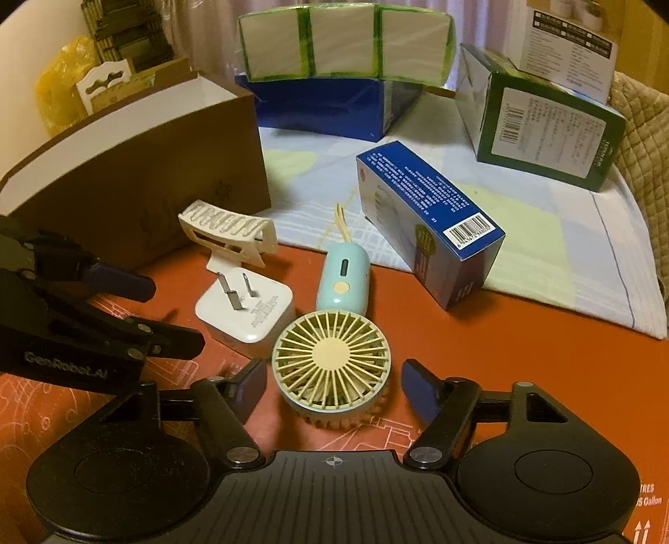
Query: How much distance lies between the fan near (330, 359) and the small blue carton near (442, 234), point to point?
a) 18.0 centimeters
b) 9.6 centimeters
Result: b
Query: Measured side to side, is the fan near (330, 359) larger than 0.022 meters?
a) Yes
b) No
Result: a
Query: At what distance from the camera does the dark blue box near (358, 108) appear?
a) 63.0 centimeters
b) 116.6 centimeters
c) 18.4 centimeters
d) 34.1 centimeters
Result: d
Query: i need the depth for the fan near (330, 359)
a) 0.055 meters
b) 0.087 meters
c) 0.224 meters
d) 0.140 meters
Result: d
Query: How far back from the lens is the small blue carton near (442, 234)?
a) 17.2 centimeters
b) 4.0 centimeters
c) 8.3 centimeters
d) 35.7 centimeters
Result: a
